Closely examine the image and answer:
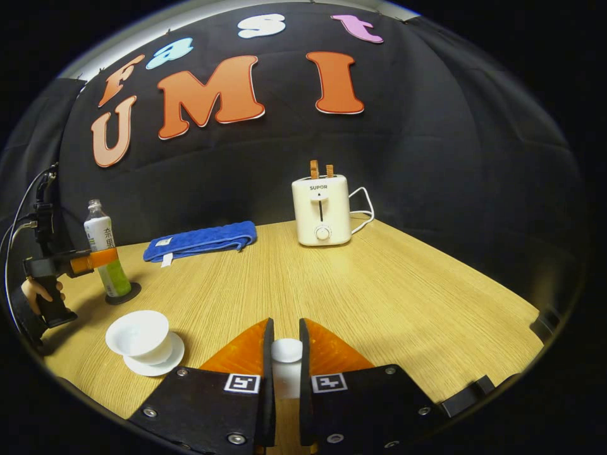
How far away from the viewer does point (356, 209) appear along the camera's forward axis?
2.289ft

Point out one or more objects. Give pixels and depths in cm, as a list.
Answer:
- worktop (383, 297): 24.4 cm
- white teacup lid (286, 350): 9.9 cm
- coaster (122, 293): 24.9 cm

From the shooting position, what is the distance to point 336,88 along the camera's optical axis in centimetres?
52.2

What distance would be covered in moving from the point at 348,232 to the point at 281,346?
1.217 ft

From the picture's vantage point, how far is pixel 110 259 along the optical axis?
23.6cm

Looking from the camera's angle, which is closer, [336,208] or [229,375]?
[229,375]

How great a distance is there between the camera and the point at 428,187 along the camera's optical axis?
1.889ft

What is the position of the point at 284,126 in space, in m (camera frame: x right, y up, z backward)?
(-0.051, 0.367, -0.572)

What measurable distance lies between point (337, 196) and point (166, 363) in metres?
0.42

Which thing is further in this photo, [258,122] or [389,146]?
[389,146]

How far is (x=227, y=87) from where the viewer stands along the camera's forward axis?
1.614 ft

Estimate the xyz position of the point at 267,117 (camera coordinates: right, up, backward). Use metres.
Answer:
(-0.106, 0.399, -0.555)

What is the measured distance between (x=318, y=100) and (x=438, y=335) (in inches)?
28.30

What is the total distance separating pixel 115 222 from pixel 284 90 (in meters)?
0.90

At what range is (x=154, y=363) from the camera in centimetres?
10.3

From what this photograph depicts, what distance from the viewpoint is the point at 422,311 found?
19.7 centimetres

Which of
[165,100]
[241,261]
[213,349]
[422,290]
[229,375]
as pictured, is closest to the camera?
[229,375]

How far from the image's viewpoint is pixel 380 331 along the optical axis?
0.18m
